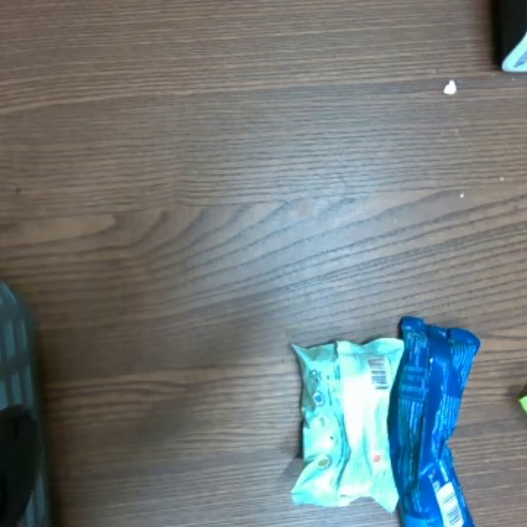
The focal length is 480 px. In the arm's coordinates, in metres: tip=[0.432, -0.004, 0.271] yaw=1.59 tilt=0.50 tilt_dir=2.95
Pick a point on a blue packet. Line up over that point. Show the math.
Blue packet: at (441, 350)
Going straight down, the gripper lands at: (239, 320)
Error right in the image ≈ 0.153 m
Error up in the image ≈ -0.020 m
Image right, in the arm's axes = (cos(yaw), sin(yaw)) = (cos(1.59), sin(1.59)) = (-0.019, 1.000)
Image up, in the arm's axes = (-sin(yaw), cos(yaw)) = (-1.000, -0.019)
Move = error right × image right + error up × image up = 0.153 × (-0.019, 1.000) + (-0.020) × (-1.000, -0.019) = (0.017, 0.153) m
Goal = tip + move = (0.432, -0.004) + (0.017, 0.153) = (0.449, 0.149) m
Distance to move = √(0.017² + 0.153²) = 0.154 m
Lined up to begin with (within 0.02 m)? 0.154 ≥ 0.02, so no
